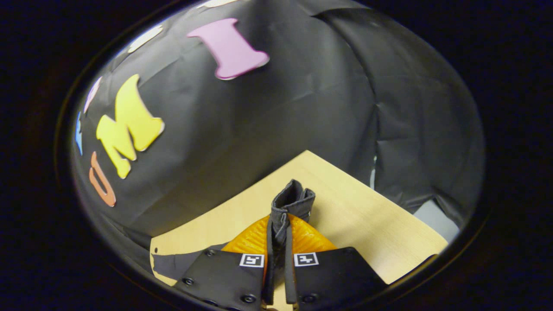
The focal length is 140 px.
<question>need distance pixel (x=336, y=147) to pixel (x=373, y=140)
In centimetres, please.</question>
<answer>26.0</answer>
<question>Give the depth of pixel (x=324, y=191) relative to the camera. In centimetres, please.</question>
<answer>31.5</answer>
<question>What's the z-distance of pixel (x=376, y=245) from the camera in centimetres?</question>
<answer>14.2</answer>
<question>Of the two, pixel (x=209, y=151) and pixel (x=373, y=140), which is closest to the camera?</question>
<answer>pixel (x=209, y=151)</answer>
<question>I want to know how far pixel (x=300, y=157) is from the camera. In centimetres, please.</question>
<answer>49.5</answer>
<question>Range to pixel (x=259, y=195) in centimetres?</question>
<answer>42.4</answer>
